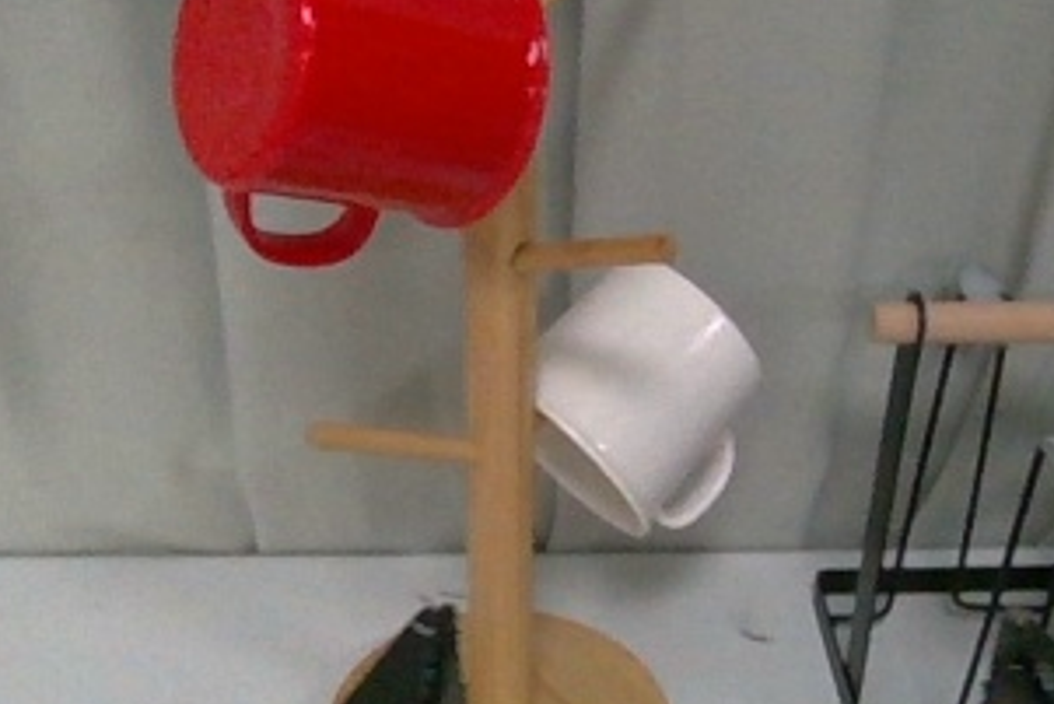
The physical width of the small white cup at pixel [646, 366] comes out to 8.0 centimetres.
